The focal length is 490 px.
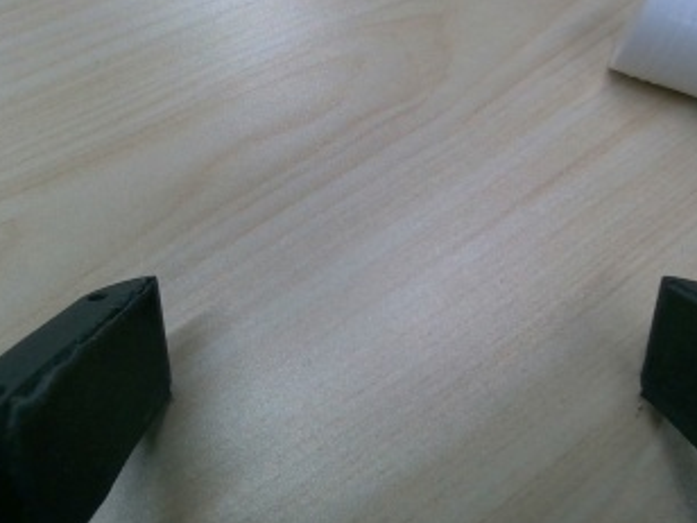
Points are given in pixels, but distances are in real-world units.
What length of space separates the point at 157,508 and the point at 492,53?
5.55 inches

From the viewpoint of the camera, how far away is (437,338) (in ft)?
0.343

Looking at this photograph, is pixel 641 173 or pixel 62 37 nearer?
pixel 641 173

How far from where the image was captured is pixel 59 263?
0.114 m

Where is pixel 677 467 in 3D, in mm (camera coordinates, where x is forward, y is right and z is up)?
(92, 63, -40)

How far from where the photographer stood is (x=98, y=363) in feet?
0.218

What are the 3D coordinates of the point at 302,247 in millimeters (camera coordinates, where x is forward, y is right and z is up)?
(115, -11, 3)

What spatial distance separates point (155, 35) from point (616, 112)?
135 mm

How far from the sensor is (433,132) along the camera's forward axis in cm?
12.9

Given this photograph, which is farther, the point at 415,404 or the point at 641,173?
the point at 641,173

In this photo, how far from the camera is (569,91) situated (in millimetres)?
135

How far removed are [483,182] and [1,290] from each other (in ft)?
0.379

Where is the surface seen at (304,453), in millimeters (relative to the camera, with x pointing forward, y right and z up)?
(95, -8, -37)

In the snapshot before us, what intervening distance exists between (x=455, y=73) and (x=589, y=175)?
47mm

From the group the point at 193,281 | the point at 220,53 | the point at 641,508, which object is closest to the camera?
the point at 641,508

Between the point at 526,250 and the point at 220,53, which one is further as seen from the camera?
the point at 220,53

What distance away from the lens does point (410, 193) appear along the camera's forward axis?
0.121m

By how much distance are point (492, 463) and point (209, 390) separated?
0.189 feet

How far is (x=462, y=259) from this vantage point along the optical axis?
0.113 meters

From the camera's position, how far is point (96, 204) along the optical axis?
121 mm

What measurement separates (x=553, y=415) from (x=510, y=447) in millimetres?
11

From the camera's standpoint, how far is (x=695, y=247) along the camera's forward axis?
0.113 meters

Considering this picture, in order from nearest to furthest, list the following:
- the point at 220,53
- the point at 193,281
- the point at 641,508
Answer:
the point at 641,508 < the point at 193,281 < the point at 220,53
